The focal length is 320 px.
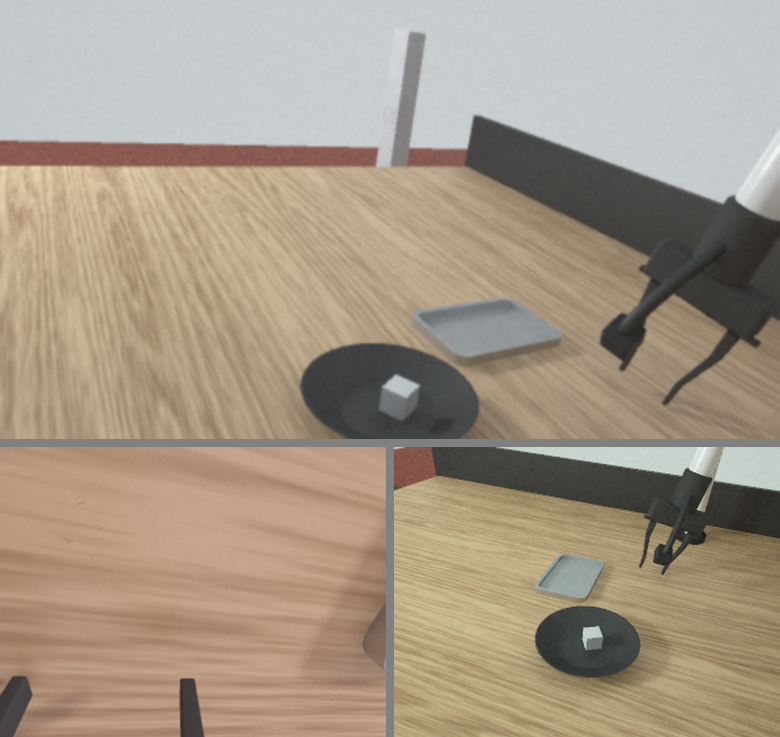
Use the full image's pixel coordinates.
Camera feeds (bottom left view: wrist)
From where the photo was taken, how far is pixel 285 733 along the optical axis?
0.571 ft

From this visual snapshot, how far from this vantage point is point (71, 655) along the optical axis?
0.11 metres

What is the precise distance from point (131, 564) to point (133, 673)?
0.05m

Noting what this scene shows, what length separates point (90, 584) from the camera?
9.6 cm

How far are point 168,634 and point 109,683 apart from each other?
0.100 ft

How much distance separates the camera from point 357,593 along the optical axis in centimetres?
13.1

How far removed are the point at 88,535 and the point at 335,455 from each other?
7.5 centimetres

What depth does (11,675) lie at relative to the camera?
10.5cm

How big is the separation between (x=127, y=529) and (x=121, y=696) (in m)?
0.07

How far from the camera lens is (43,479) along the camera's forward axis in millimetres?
77

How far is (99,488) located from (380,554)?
10.2 centimetres

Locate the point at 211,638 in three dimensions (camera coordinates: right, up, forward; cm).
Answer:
(0.7, -1.8, 12.2)

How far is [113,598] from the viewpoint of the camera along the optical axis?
10.1 centimetres

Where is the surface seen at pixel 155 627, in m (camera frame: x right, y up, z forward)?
(-0.013, -0.012, 0.112)

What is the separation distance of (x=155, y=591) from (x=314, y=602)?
0.06 m

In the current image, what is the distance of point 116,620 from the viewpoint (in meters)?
0.11

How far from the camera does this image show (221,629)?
121mm

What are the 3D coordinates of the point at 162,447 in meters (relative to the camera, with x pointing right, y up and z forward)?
(-0.008, 0.037, 0.082)
